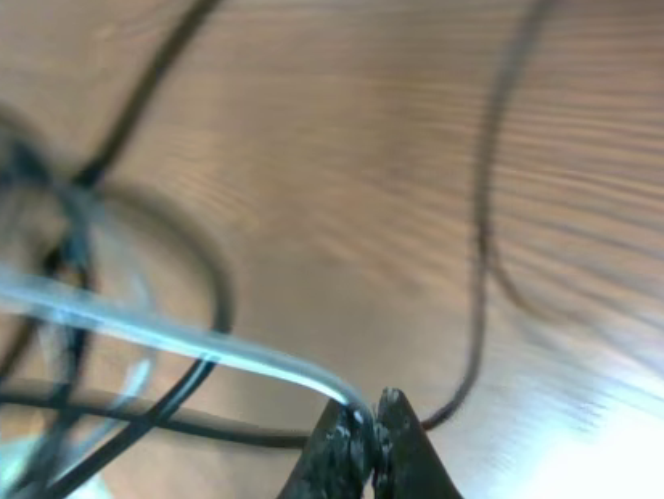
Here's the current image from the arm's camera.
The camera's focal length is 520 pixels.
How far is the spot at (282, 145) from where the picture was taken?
Around 0.45 metres.
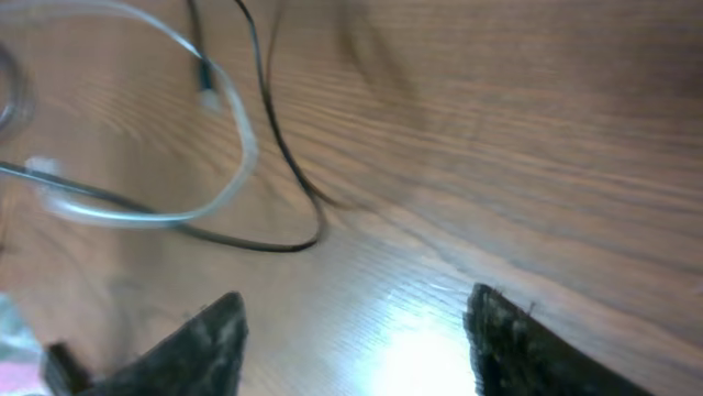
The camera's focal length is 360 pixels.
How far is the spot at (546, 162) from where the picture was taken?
Around 0.21 metres.
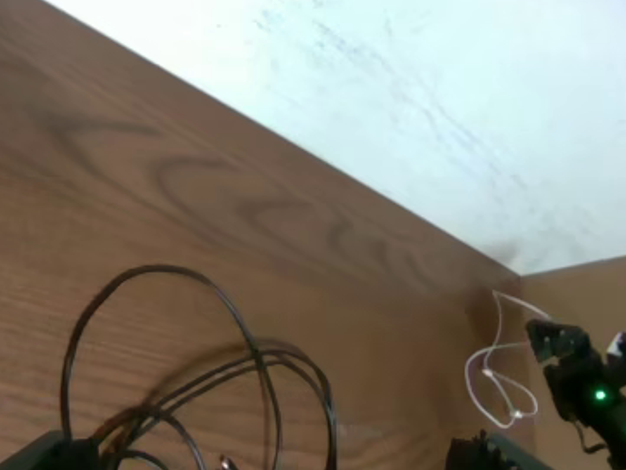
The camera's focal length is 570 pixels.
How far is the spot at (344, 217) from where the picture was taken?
Around 0.69 metres.
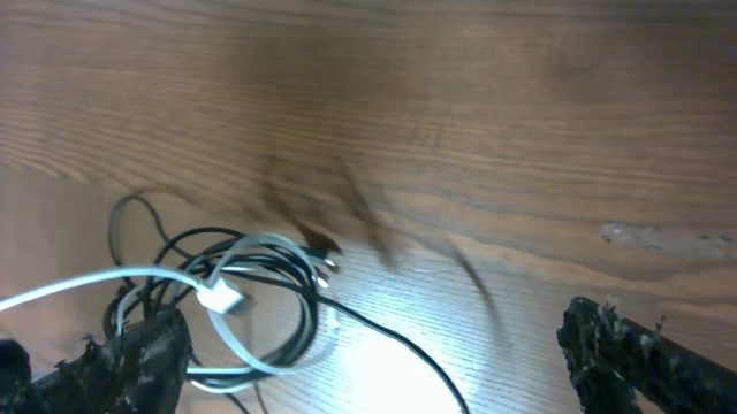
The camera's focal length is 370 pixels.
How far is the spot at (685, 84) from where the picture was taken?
Around 0.25 metres.
